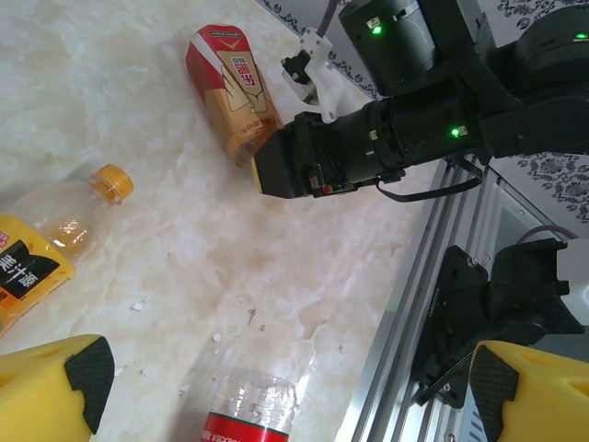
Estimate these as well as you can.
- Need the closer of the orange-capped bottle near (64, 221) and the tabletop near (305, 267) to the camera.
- The orange-capped bottle.
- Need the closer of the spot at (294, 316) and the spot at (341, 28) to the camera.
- The spot at (294, 316).
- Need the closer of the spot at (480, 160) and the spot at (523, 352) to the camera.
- The spot at (523, 352).
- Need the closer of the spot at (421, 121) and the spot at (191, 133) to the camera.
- The spot at (421, 121).
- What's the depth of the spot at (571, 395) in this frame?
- ~6.4 cm.
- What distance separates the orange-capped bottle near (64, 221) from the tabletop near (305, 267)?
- ~22.5 cm.
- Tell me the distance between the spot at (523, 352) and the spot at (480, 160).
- ~19.8 cm.
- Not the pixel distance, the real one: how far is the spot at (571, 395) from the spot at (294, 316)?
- ~30.5 cm.
